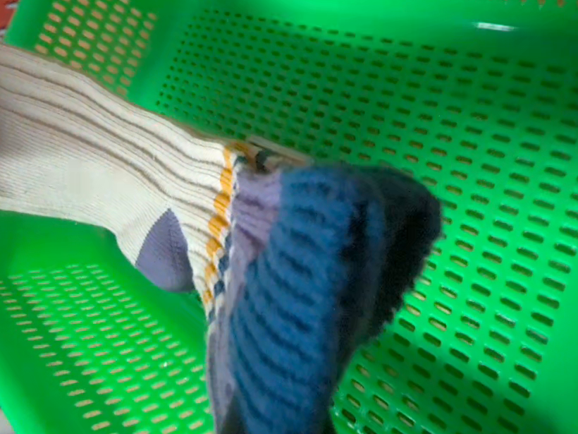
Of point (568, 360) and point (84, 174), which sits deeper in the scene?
Point (84, 174)
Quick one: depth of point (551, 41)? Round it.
20 centimetres
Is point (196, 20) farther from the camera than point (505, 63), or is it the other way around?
Point (196, 20)
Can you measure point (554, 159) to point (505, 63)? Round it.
5 centimetres
